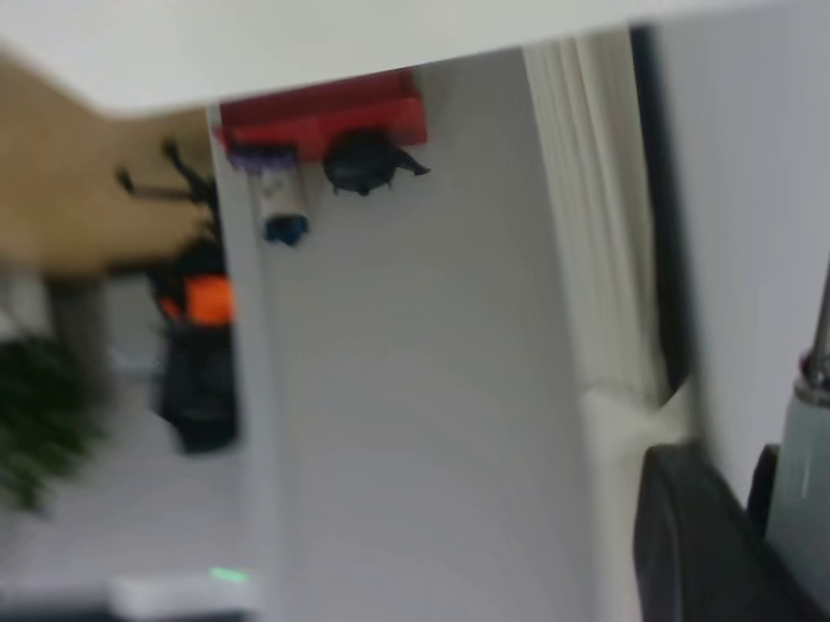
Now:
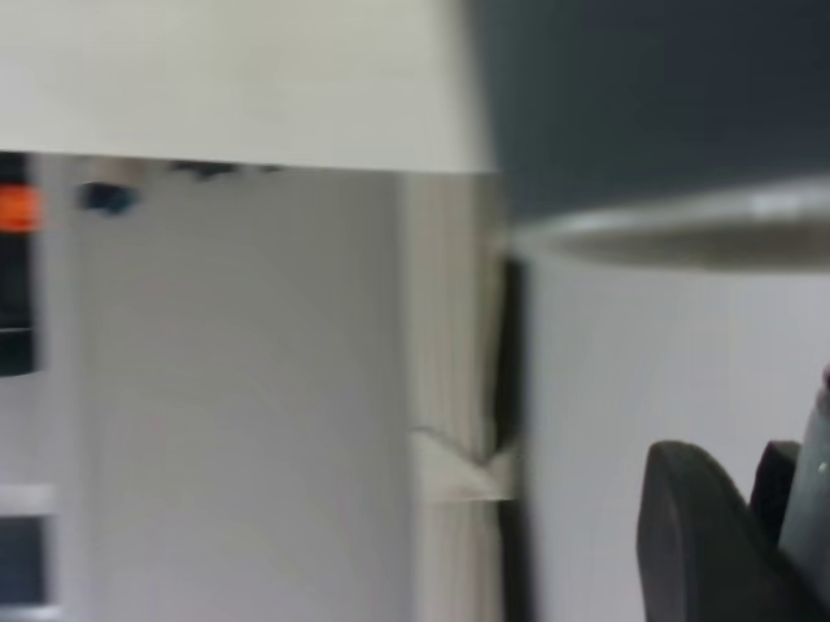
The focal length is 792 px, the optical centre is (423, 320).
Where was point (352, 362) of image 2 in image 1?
[522, 341]
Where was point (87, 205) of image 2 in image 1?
[269, 236]
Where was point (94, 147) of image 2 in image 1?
[254, 73]
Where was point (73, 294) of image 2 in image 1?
[265, 322]
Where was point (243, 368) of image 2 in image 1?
[421, 364]
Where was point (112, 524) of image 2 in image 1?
[328, 526]
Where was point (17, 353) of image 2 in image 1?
[229, 426]
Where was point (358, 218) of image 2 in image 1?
[504, 204]
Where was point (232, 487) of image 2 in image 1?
[431, 478]
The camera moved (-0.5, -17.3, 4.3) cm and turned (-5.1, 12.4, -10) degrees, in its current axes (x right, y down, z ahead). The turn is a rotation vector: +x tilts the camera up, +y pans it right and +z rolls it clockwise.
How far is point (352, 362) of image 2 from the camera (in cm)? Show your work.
Match in image 1: (522, 341)
Lens distortion: small
Without the rotation = (522, 341) rotated by (5.1, -12.4, 10) degrees = (352, 272)
Shift in y = 272 - 362 = -90 px
Pixels from centre = 272 - 320 = -48 px
Depth = (focal length * move down - pixels from centre * move ahead) / shift = (792 * (-17.3) - (-48) * 4.3) / (-90) = (-13701.6 - (-206.4)) / (-90) = -13495.2 / (-90) = 149.9 cm
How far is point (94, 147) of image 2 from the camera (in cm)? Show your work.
Match in image 1: (254, 73)
Lens distortion: small
Without the rotation = (254, 73) rotated by (5.1, -12.4, 10) degrees = (113, -72)
Shift in y = -72 - 147 = -219 px
Pixels from centre = -72 - 320 = -392 px
Depth = (focal length * move down - pixels from centre * move ahead) / shift = (792 * (-17.3) - (-392) * 4.3) / (-219) = (-13701.6 - (-1685.6)) / (-219) = -12016 / (-219) = 54.9 cm
